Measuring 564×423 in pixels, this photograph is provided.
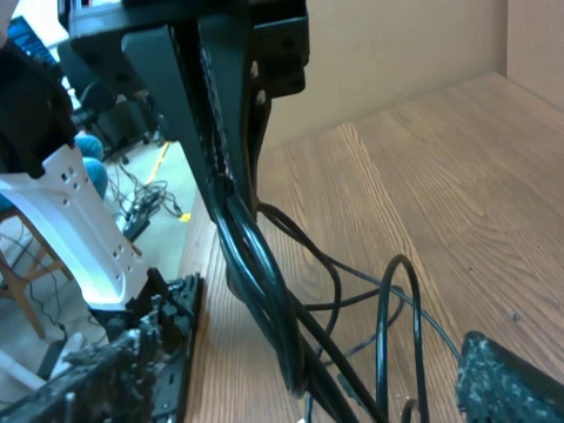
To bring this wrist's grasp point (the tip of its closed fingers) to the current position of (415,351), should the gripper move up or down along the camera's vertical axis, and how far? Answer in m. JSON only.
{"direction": "down", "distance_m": 0.136}

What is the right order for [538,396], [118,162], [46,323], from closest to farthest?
[538,396] < [46,323] < [118,162]

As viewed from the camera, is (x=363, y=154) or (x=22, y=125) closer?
(x=22, y=125)

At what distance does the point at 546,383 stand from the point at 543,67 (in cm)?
87.3

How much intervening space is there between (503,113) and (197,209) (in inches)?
27.55

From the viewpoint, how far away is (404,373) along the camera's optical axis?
1.431 feet

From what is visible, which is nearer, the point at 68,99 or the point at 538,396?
the point at 538,396

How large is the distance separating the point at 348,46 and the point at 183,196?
7.252 feet

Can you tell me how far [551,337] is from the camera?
15.76 inches

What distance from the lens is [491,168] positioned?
64.4cm

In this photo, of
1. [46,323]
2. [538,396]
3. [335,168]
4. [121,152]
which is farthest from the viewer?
[121,152]

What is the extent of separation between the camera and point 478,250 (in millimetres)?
525

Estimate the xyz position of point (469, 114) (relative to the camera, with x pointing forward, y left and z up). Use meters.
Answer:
(0.799, -0.411, 0.212)

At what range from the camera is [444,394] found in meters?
0.402

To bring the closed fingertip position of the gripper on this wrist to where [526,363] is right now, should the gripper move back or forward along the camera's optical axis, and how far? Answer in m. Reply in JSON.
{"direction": "back", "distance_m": 0.024}

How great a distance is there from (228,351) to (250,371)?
54 millimetres

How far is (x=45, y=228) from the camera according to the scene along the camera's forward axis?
0.399m

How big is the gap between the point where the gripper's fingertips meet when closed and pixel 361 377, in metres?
0.405

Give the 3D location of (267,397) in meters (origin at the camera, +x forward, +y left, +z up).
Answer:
(0.480, 0.017, -0.233)

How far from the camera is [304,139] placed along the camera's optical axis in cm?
98.5

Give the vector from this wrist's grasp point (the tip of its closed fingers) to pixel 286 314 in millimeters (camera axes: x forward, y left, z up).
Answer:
(35, 6, -1)

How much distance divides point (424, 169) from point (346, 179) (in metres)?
0.158

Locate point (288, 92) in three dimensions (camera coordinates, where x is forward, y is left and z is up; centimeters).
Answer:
(20.5, -0.4, 6.4)

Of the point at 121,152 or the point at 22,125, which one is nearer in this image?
the point at 22,125

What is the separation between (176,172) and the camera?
3258 mm

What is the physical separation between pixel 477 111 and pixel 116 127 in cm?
375.5

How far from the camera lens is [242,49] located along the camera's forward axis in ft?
0.489
